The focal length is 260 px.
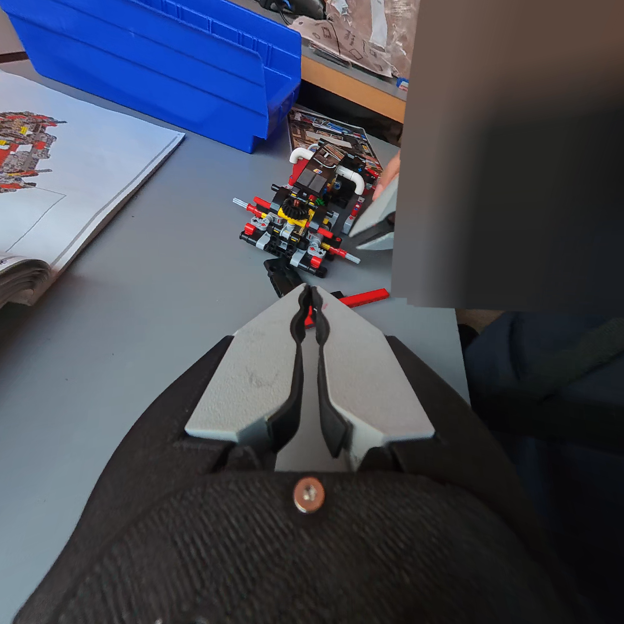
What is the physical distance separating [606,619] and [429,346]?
16.4cm

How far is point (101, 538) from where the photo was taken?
1.86 inches

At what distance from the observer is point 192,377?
0.079 m

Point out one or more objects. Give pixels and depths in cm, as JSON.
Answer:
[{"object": "loose red beam", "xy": [364, 297], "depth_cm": 23.6}, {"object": "blue bin", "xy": [169, 67], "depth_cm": 28.3}, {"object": "open instruction book", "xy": [67, 175], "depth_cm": 22.7}, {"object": "black plate", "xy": [282, 275], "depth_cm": 22.5}, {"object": "grey counter", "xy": [135, 304], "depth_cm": 18.1}]

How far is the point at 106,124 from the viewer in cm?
28.8

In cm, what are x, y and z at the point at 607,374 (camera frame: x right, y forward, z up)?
(17.7, 15.7, -3.7)

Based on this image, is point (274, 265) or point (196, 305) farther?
point (274, 265)

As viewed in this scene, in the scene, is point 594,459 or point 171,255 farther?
point 171,255

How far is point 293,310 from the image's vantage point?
0.359 feet

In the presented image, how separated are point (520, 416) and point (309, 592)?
21.7 cm

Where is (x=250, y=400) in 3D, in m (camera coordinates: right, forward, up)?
(-0.017, 0.072, -0.024)

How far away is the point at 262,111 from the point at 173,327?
272 millimetres

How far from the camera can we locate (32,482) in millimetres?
117

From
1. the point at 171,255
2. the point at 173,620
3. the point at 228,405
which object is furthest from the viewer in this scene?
the point at 171,255

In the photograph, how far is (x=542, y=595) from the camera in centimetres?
3.9

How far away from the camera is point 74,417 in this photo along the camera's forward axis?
5.31 inches

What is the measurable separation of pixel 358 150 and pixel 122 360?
1.553ft

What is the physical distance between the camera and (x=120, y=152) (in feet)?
0.875
